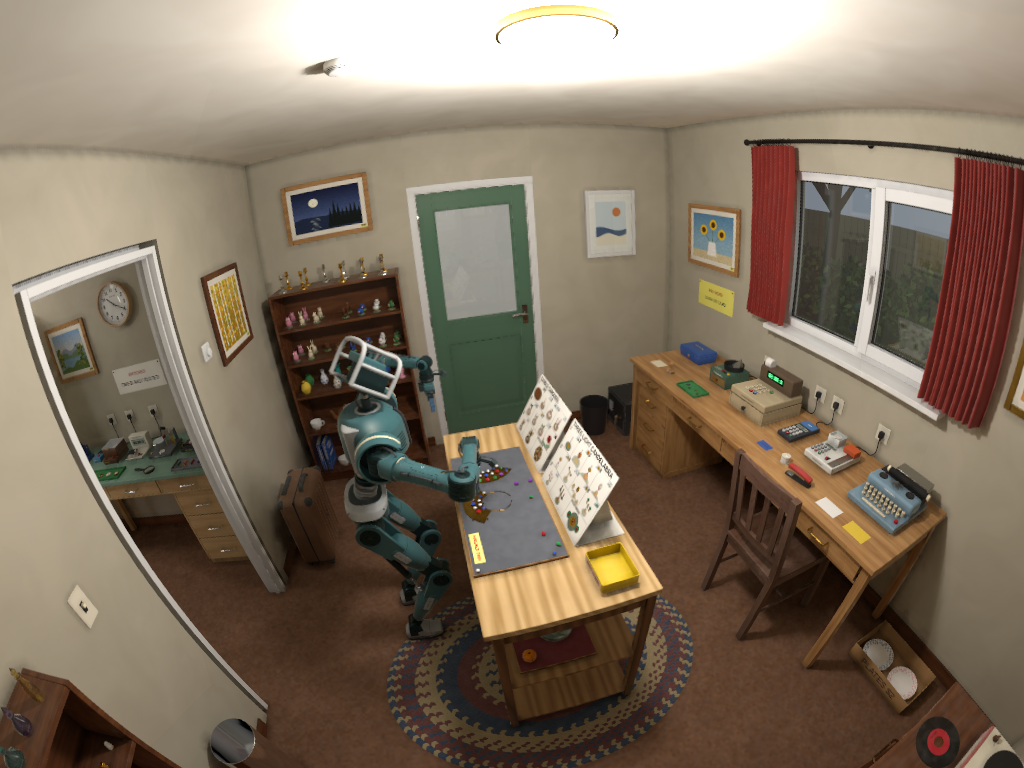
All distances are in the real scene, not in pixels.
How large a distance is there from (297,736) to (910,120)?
384.4 cm

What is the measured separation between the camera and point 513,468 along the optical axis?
1897 millimetres

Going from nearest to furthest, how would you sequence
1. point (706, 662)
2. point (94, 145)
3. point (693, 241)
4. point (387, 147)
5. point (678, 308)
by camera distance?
point (94, 145) < point (706, 662) < point (387, 147) < point (693, 241) < point (678, 308)

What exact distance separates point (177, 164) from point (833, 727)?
4009mm

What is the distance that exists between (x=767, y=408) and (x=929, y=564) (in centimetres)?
123.7

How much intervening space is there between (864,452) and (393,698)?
260.8cm

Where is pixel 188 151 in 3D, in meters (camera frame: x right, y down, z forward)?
(-1.539, -1.106, 1.518)

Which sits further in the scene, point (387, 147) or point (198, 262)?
point (387, 147)

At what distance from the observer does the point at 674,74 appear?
4.551ft

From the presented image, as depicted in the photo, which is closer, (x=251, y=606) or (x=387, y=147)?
(x=251, y=606)

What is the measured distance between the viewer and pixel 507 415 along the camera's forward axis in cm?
372.2

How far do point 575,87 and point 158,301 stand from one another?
2075 mm

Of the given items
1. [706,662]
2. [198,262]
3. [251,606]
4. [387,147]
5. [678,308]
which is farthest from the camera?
[678,308]

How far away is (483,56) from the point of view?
117.5 cm

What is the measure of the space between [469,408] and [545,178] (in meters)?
1.901

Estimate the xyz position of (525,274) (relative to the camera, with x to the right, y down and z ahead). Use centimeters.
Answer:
(10.1, -82.1, 326.8)

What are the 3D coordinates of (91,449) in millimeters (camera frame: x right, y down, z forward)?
(-3238, 504, 2310)

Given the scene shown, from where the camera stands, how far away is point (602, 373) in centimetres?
374.7

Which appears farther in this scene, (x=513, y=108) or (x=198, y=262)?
(x=513, y=108)

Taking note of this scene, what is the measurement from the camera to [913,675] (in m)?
1.190

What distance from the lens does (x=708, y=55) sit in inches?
43.07

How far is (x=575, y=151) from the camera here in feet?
9.650

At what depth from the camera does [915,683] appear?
1.148 metres
